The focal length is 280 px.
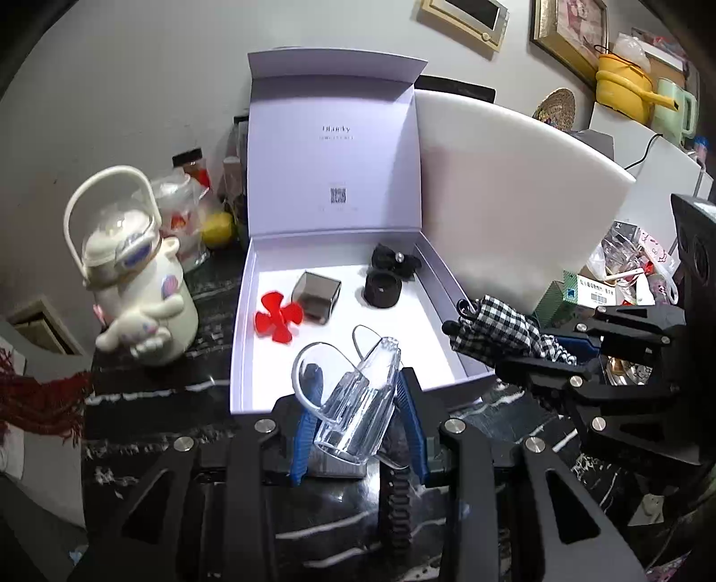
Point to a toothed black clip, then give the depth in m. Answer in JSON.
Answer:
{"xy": [396, 511], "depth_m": 0.150}

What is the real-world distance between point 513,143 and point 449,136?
84 mm

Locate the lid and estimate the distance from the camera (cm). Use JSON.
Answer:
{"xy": [333, 148], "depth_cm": 30.4}

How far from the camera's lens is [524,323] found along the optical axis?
12.7cm

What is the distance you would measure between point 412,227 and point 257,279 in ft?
0.697

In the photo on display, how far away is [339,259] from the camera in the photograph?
0.363 metres

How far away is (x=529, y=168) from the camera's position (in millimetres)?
226

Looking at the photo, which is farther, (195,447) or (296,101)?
(296,101)

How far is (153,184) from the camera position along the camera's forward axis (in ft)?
0.850

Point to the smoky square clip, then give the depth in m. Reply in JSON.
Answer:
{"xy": [316, 295], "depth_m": 0.282}

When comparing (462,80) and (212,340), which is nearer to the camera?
(212,340)

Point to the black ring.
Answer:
[381,291]

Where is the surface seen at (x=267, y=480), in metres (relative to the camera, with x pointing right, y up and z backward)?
(-0.026, -0.052, -0.065)

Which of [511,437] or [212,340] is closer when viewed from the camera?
[511,437]

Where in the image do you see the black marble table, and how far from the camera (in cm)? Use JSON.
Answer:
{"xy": [148, 403], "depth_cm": 20.7}

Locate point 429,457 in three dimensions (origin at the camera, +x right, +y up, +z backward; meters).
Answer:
(0.021, -0.046, -0.070)

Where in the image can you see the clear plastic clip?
[353, 403]

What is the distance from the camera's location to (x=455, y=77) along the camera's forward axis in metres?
0.443

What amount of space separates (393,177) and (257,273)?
214mm

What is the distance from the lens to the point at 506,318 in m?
0.127

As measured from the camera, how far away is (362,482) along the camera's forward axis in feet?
0.619

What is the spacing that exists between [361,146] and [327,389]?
0.311m

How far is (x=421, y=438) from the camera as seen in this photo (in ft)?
0.252
